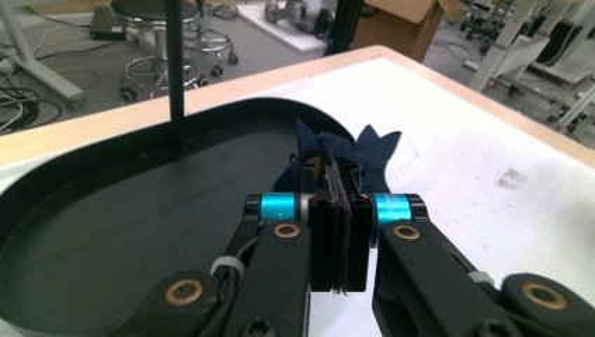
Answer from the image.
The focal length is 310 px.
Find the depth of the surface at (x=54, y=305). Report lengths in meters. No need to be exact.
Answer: 0.18 meters or so.
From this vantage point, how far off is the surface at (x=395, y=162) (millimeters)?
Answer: Estimated at 344 millimeters.
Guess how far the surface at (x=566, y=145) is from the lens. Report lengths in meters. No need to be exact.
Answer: I'd estimate 0.45 meters.
